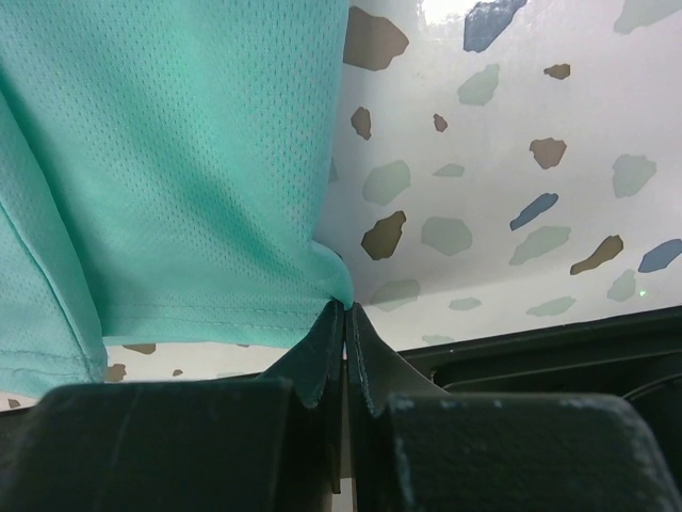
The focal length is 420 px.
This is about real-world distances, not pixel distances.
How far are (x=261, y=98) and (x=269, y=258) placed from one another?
5.1 centimetres

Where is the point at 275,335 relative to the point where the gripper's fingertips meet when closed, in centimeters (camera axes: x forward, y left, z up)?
(0.6, 2.6, -0.9)

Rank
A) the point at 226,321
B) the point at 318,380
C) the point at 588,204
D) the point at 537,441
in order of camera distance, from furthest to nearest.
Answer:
the point at 226,321 → the point at 588,204 → the point at 318,380 → the point at 537,441

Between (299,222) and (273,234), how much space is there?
0.010m

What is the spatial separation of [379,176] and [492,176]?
32mm

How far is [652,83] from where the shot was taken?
10.1 cm

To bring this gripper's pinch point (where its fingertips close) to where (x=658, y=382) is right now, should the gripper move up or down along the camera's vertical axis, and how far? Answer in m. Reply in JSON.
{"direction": "down", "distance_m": 0.029}

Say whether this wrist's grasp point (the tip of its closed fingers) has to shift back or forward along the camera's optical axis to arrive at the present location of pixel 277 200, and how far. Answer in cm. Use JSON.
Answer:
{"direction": "back", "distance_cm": 4.0}

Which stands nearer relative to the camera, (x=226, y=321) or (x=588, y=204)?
(x=588, y=204)

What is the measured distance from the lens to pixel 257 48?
8.5cm

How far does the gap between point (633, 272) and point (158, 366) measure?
191mm

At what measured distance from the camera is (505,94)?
0.103 m

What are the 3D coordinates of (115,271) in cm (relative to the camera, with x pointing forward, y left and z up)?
(13.5, 7.6, -0.3)

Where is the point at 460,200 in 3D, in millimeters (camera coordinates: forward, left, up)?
(124, -33, 19)

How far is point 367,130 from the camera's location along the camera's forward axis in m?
0.109

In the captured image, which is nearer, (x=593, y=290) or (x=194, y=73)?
(x=194, y=73)

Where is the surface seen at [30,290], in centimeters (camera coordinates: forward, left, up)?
(12.0, 9.2, -0.8)

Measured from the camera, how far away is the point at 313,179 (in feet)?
0.353

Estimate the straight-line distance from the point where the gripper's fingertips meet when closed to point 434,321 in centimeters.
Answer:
3.7

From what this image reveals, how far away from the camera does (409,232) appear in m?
0.132

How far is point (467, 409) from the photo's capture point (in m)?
0.033

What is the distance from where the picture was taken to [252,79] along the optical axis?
9.0 centimetres

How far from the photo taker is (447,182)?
12.0 cm

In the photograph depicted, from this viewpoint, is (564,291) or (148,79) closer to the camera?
(148,79)

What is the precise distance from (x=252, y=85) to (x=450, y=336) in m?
0.122

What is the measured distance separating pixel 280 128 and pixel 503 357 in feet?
0.447

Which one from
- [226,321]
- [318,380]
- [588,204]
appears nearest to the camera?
[318,380]
